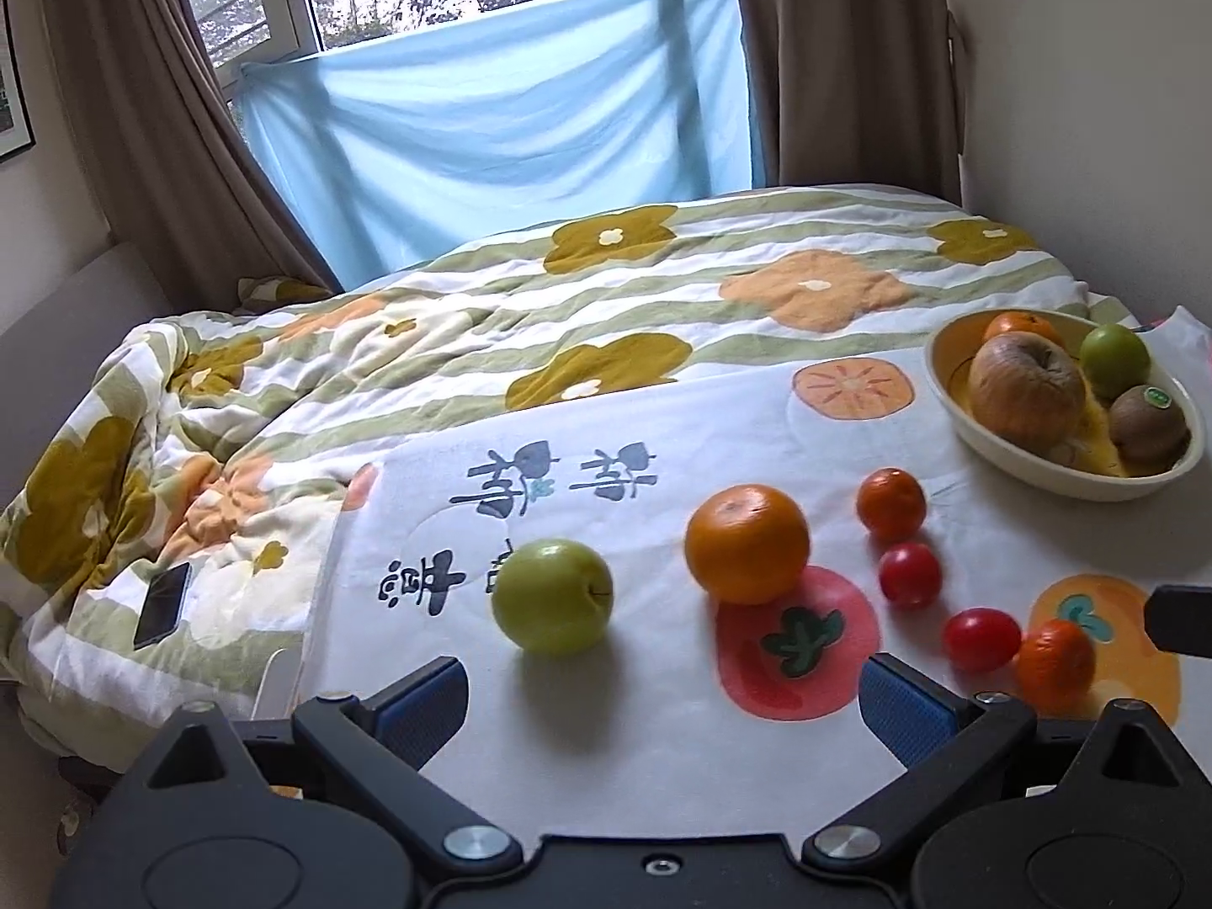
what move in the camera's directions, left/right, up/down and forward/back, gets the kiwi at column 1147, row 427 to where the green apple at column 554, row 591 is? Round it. 13 inches to the left, 3 inches down, 1 inch back
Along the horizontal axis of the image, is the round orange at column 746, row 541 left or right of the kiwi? left
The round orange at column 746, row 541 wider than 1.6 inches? yep
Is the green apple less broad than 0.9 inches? nope
